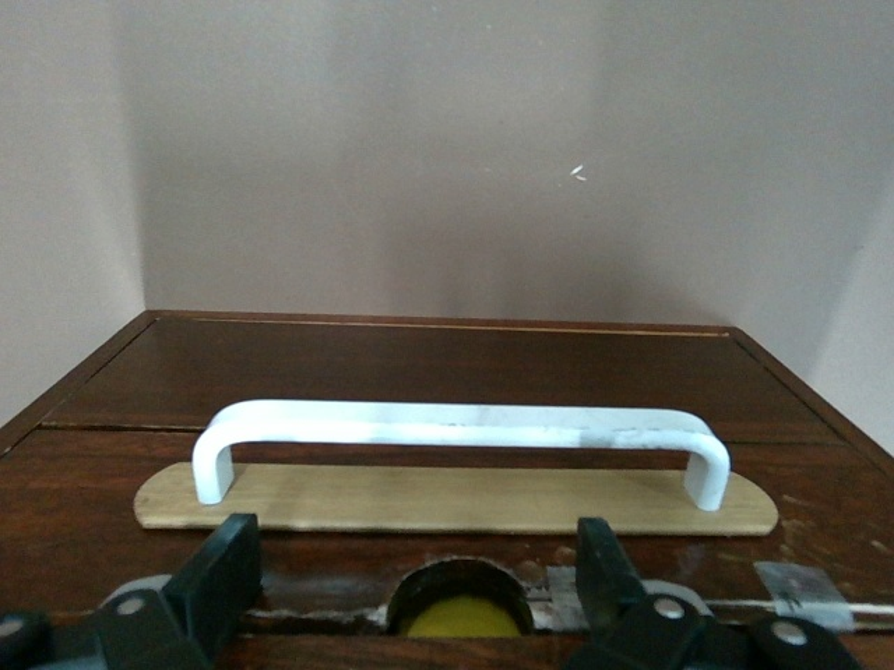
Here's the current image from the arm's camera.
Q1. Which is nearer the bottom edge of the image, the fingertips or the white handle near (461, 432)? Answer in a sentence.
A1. The fingertips are closer to the bottom edge than the white handle near (461, 432).

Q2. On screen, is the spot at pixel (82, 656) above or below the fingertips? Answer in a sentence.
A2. In the frame, the spot at pixel (82, 656) is below the fingertips.

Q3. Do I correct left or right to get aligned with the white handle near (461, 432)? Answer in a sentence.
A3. To grasp the white handle near (461, 432), the jaws have to slide right.

